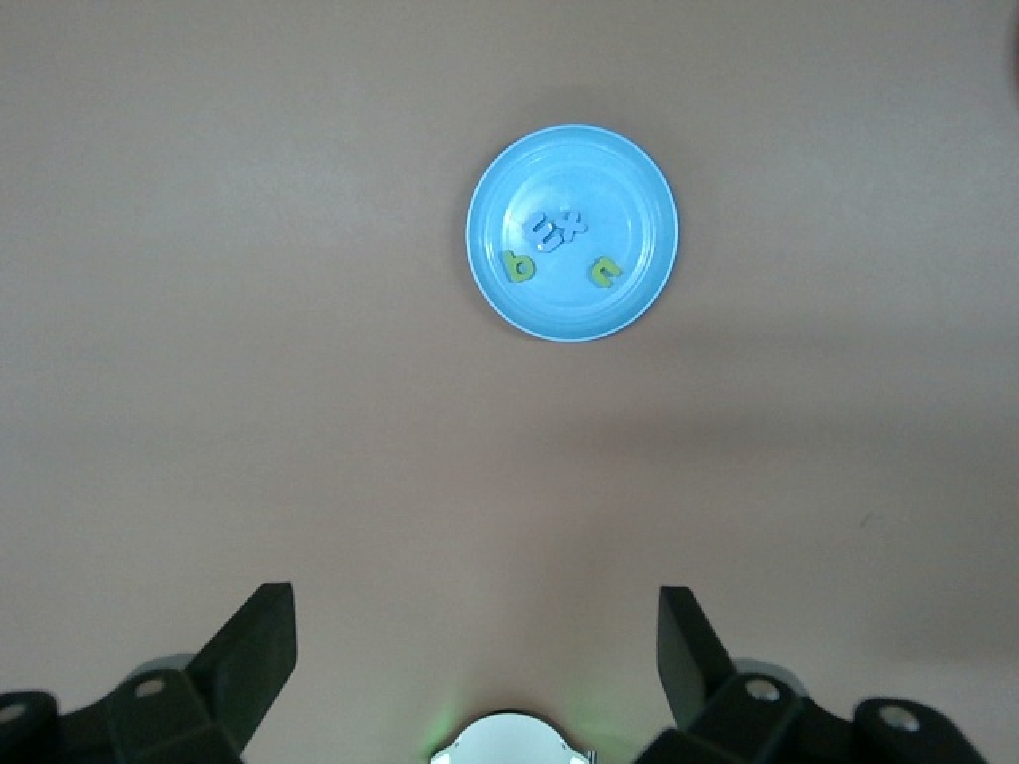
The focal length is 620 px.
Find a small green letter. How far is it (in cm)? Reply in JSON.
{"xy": [521, 269], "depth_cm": 60.5}
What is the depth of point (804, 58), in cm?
56.7
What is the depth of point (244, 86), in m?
0.578
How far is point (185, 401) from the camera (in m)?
0.643
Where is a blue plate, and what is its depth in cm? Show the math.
Pixel: (570, 215)
Edge pixels: (573, 126), (573, 341)
Size in pixels = 341 - 126 = 215 px
Actual size ≈ 19.9 cm
Distance from the camera = focal length * actual size / size in pixels = 620 * 19.9 / 215 = 57.4 cm
